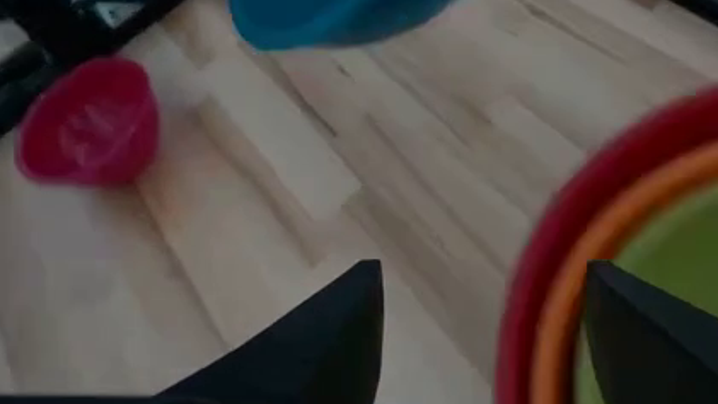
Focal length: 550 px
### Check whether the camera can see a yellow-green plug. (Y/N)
N

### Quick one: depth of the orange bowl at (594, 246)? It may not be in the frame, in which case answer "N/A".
22.0 cm

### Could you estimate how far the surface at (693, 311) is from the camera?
7.7 cm

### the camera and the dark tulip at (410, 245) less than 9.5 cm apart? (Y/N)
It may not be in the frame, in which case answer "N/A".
N/A

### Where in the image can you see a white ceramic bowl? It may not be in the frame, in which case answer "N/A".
N/A

